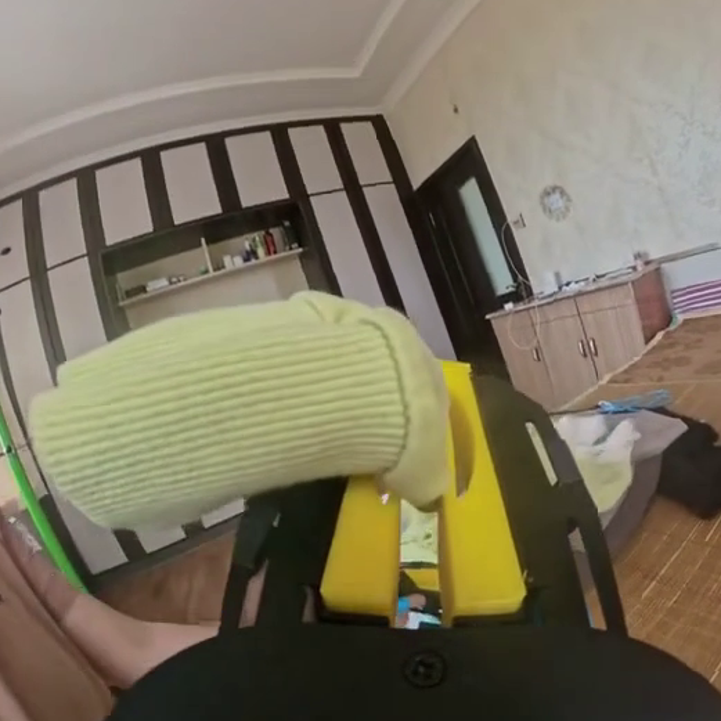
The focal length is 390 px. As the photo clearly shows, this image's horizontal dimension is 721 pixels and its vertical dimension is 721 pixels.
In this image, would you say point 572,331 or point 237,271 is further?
point 237,271

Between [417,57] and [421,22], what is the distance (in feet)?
1.769

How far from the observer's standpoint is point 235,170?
3836 millimetres

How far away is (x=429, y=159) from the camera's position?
4.029m

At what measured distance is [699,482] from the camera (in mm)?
575

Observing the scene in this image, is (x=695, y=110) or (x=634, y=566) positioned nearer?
(x=634, y=566)

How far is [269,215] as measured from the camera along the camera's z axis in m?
4.013

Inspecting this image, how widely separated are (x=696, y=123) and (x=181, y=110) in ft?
14.588

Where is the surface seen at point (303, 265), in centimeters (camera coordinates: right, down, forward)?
(-66.3, -108.4, 435.9)

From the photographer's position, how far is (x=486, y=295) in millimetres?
4017

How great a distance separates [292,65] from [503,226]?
274.2cm

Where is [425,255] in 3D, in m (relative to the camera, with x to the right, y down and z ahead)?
(0.749, -1.252, 4.442)

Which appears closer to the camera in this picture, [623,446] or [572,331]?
[623,446]

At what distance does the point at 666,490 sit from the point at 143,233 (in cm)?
430.9

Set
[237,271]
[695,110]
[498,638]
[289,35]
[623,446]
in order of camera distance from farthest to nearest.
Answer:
[237,271], [289,35], [695,110], [623,446], [498,638]

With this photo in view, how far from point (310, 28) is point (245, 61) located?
2.300ft

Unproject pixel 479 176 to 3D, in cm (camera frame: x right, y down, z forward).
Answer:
(113.9, -185.5, 349.3)

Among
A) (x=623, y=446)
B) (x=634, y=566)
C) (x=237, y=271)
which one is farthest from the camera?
(x=237, y=271)

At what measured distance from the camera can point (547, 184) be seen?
2816 mm

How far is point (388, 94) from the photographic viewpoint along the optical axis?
13.491 feet

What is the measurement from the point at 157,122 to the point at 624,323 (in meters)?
4.642

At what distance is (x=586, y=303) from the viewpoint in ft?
7.681

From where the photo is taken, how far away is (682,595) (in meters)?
0.395
